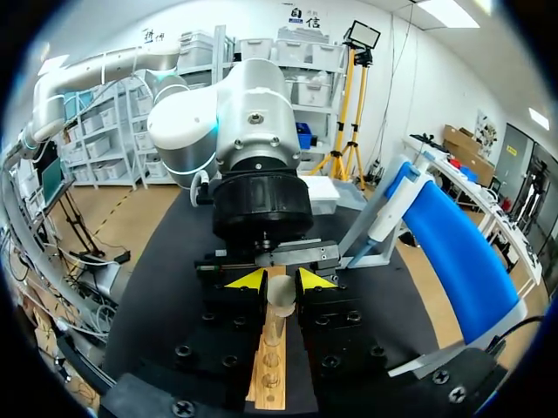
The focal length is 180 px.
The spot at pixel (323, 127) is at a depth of 2.1 m.
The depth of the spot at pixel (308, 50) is 1.3 m.
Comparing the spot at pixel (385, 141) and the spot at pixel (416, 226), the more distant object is the spot at pixel (385, 141).
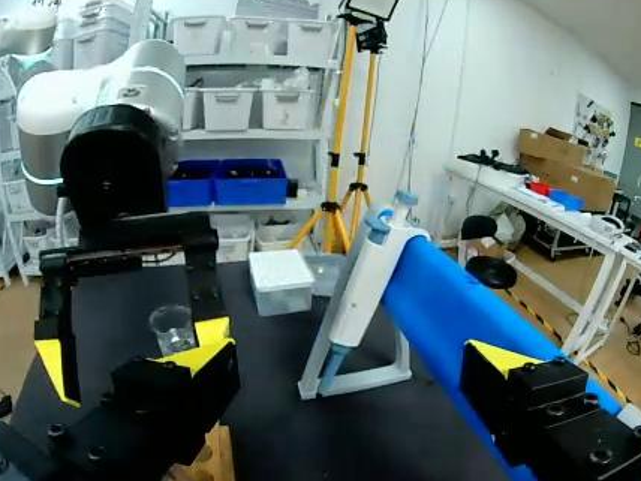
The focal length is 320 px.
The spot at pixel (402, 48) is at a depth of 2.1 m.
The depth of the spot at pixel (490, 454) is 0.3 m.
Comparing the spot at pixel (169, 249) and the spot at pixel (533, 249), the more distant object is the spot at pixel (533, 249).
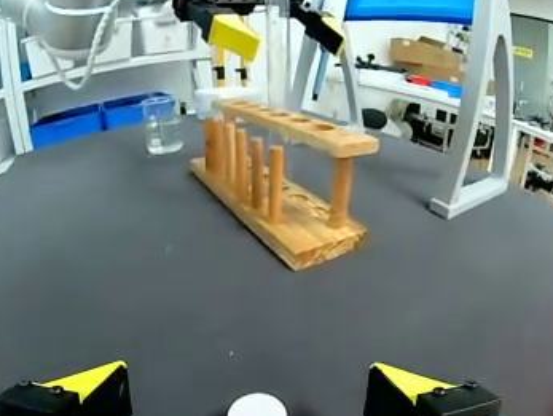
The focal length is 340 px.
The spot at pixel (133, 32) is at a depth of 1.6 m.
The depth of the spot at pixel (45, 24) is 0.3 m.
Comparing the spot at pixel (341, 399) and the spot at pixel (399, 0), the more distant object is the spot at pixel (399, 0).
